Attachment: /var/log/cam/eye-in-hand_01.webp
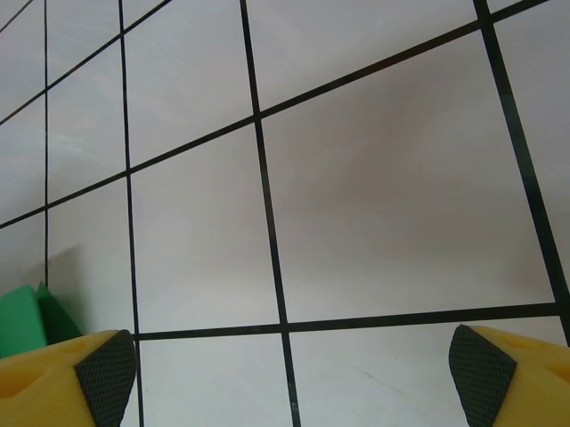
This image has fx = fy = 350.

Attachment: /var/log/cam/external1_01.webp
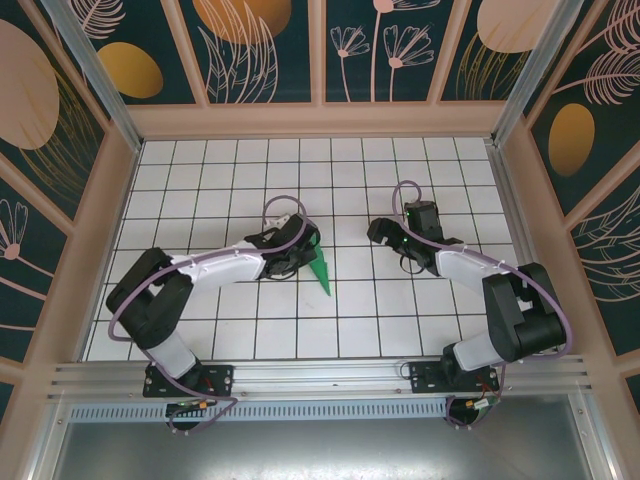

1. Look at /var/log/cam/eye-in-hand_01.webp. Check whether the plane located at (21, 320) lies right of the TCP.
no
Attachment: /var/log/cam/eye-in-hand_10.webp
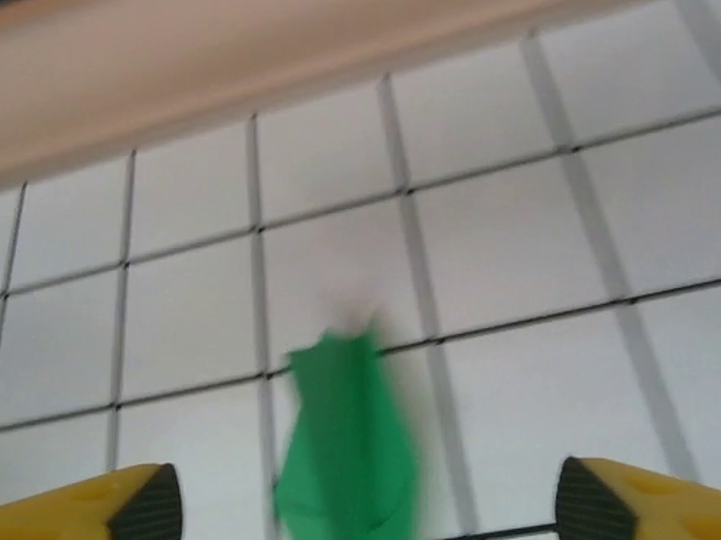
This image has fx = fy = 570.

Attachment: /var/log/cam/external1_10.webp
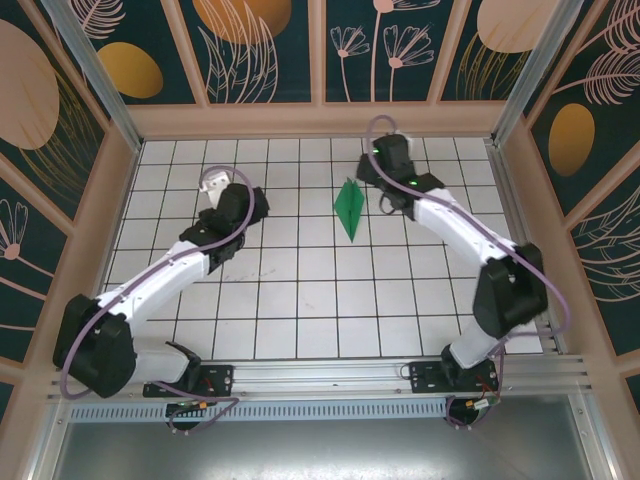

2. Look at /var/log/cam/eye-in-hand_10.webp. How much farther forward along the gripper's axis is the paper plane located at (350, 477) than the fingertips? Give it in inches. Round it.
5 in
